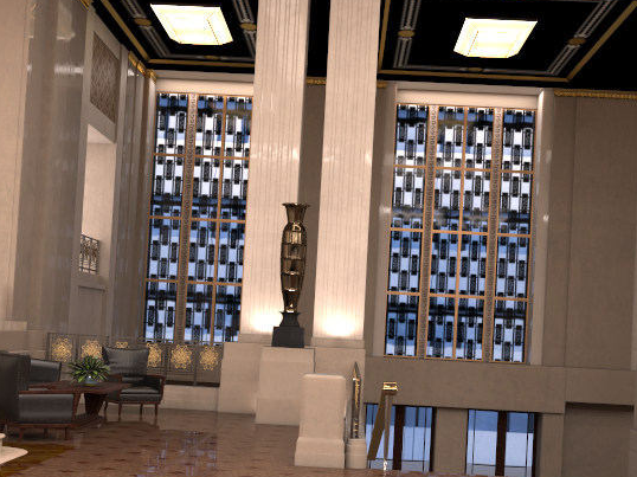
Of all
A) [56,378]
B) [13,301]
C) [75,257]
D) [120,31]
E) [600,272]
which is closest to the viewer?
[56,378]

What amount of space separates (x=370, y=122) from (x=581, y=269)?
26.9 ft

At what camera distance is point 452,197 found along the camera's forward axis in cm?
2202

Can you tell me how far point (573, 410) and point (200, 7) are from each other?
1090cm

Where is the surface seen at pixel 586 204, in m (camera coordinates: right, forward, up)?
(5.45, 21.27, 0.69)

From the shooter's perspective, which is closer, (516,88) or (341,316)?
(341,316)

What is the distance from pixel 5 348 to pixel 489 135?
39.5 ft

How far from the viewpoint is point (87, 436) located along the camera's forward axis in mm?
10522

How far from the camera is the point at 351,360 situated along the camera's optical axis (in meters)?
14.2

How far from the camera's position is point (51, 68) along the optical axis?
49.0ft

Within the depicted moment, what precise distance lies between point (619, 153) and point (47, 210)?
39.2 feet

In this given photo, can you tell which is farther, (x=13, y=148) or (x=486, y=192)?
(x=486, y=192)

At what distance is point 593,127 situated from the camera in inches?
842

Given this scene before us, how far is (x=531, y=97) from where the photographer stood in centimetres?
2211

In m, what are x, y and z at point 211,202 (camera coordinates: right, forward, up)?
(-2.27, 22.15, 0.74)

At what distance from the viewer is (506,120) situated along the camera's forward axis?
22.1m

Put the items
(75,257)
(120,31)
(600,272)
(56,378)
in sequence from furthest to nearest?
(600,272) → (120,31) → (75,257) → (56,378)

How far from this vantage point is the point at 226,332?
71.9 ft

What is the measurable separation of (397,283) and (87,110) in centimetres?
772

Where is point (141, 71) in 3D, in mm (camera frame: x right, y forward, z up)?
(-3600, 21422, 3383)

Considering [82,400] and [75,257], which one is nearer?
[82,400]

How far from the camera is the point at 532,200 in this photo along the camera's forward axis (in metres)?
22.0

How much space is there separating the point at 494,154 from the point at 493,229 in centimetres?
157
